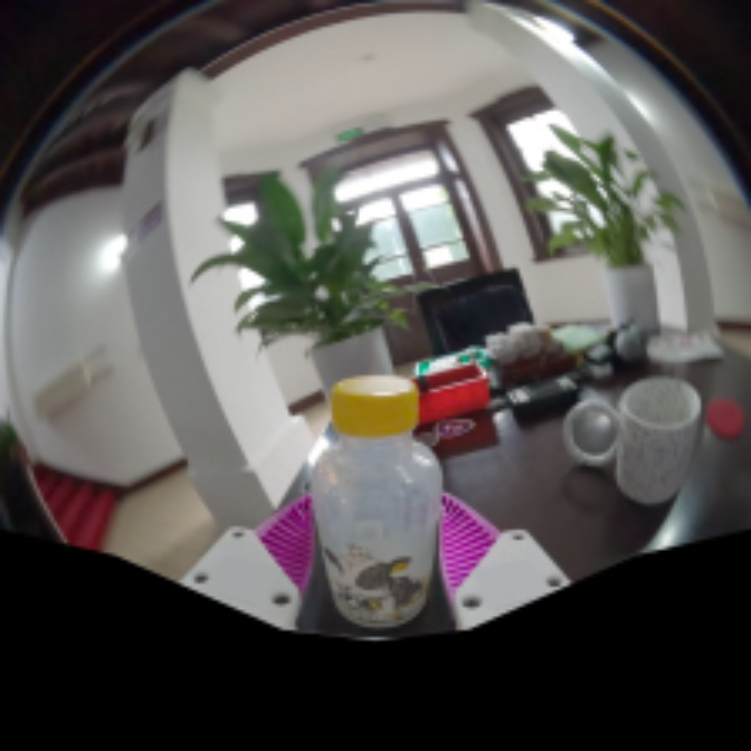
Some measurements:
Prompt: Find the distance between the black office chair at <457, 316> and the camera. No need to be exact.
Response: 98 centimetres

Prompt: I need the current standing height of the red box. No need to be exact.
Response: 6 centimetres

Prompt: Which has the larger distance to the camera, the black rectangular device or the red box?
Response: the red box

